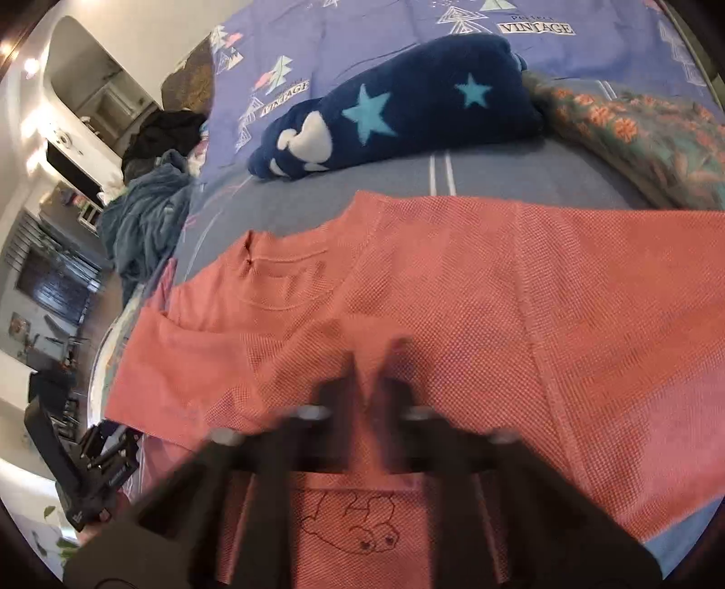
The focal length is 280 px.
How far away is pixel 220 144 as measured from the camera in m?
0.689

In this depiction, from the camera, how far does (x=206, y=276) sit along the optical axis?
242 mm

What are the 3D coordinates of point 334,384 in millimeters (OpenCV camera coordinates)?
(-11, 36, 100)

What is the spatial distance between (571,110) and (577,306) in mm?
155

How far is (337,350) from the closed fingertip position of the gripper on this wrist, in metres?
0.015

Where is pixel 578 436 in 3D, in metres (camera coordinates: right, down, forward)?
(0.085, 0.058, 0.073)

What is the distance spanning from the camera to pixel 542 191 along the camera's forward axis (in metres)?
0.144

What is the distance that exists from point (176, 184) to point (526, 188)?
90.0 centimetres

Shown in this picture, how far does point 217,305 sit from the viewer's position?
21.0 centimetres

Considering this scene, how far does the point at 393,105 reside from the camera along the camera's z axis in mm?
199

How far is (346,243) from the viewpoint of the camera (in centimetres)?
17.6

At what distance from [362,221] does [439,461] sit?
5.78 inches

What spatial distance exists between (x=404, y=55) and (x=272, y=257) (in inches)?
8.37

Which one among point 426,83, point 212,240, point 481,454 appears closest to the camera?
point 481,454

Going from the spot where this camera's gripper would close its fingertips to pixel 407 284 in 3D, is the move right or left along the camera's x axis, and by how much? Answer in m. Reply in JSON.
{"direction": "right", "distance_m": 0.022}

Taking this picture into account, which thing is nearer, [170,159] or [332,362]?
[332,362]

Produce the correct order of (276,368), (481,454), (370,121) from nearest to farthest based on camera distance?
(481,454) → (276,368) → (370,121)

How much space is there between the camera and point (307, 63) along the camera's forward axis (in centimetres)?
52.0

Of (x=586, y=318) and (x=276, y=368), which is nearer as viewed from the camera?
(x=586, y=318)

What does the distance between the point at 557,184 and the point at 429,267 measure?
0.355 ft

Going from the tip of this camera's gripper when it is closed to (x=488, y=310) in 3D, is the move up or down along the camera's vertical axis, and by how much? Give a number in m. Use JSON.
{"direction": "up", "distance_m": 0.026}

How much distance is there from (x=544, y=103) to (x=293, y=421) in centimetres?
27.5

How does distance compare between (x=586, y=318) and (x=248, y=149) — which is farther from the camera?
(x=248, y=149)

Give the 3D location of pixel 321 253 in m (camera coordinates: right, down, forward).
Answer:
(-0.028, -0.024, 0.187)

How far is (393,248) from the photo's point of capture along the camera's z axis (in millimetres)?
158

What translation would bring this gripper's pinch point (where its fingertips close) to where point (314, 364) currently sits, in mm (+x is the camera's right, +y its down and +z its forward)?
(-24, -1, -1)

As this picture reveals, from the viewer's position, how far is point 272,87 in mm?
590
